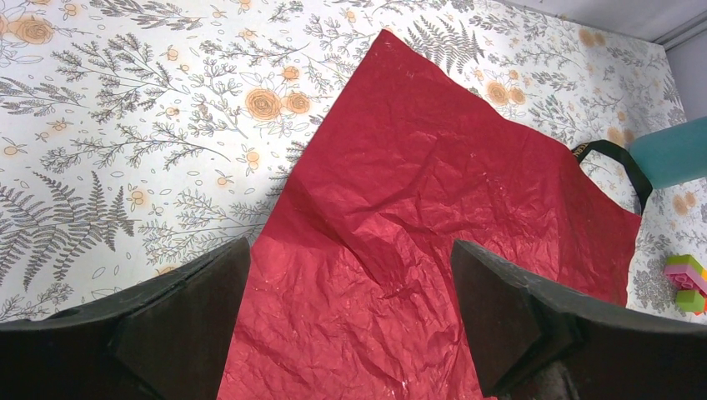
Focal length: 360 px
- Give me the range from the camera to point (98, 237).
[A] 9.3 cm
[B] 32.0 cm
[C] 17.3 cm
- [B]
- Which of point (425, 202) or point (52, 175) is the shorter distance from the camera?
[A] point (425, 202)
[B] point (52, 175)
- [B]
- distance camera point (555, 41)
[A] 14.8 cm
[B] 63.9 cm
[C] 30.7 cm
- [B]
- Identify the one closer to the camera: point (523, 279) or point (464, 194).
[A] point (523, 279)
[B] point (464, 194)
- [A]
